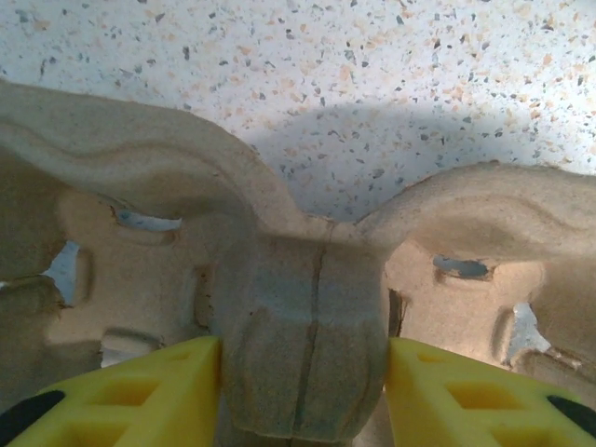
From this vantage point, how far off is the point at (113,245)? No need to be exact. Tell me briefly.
Somewhere near 10 cm.
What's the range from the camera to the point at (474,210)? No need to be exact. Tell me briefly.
Around 8 cm.
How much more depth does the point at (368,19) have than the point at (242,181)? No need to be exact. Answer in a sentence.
The gap is 5 cm.
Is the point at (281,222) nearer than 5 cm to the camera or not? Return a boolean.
false
